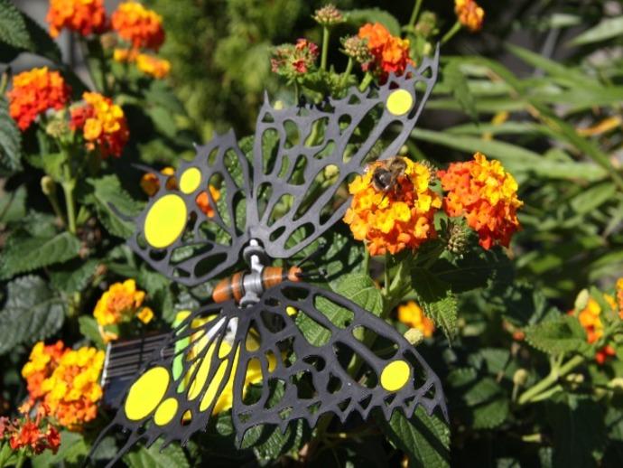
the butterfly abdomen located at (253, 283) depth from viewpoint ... 18.3 in
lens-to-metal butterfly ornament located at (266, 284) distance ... 18.1 in
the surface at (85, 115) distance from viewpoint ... 22.7 in
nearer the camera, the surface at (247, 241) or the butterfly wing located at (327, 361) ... The butterfly wing located at (327, 361)
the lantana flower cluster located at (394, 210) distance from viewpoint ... 16.3 in
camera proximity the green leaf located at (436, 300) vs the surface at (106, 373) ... The green leaf located at (436, 300)
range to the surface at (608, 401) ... 21.8 in
